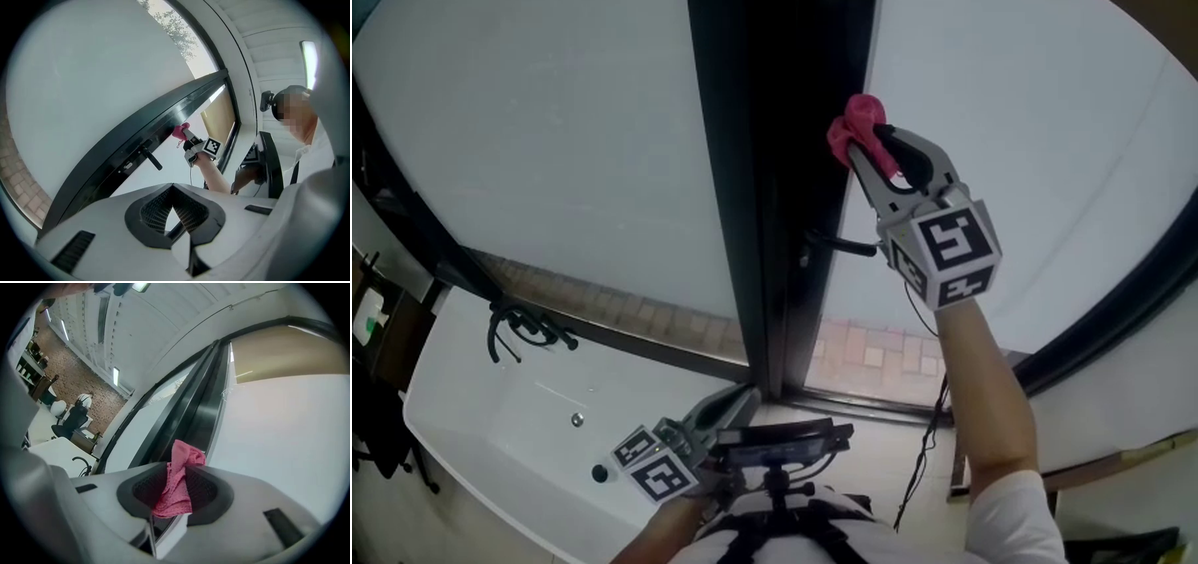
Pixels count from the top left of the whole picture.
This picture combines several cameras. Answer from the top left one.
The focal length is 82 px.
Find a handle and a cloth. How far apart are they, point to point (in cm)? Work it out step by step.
Handle: pixel (149, 157), depth ≈ 31.7 cm
Cloth: pixel (180, 131), depth ≈ 38.7 cm
Offset in the image plane ≈ 16.4 cm
Depth offset = 38.7 - 31.7 = 7.0 cm
Distance = √(offset in the image plane² + depth offset²) = √(16.4² + 7.0²) = 17.8 cm
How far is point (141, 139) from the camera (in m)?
0.304
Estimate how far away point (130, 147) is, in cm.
27.9
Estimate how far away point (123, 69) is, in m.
0.289
